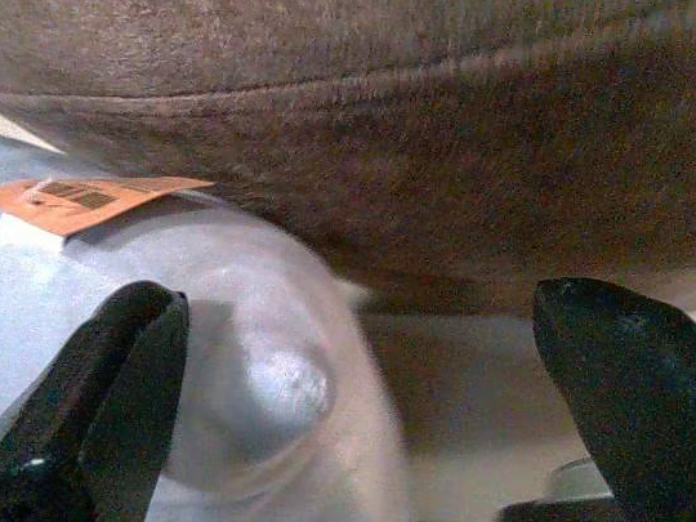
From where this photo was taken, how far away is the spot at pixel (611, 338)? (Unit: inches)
I'd estimate 3 inches.
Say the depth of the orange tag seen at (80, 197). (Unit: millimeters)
I'd say 129 millimeters.
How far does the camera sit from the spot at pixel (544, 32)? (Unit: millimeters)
I'd estimate 89 millimeters.
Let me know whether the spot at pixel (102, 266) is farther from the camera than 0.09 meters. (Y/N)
Y
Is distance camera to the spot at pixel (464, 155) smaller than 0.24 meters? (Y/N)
Y
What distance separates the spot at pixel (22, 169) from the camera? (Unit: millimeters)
That's 176 millimeters.
